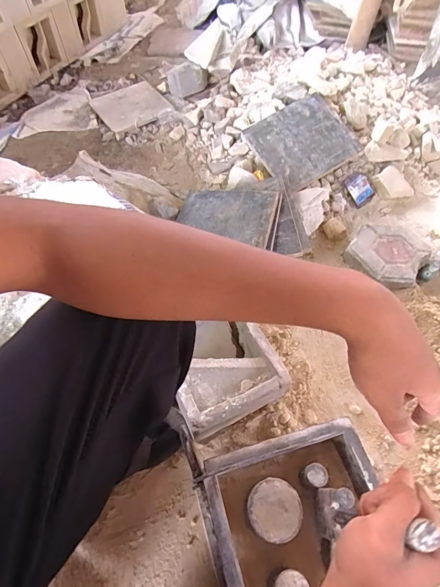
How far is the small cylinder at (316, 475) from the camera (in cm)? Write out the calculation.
Edges: (300, 475), (328, 475)
True size: about 4.4 cm
Apparent size = 328 - 300 = 28 px
Focal length: about 330 px
Depth = focal length * true size / apparent size = 330 * 4.4 / 28 = 51.9 cm
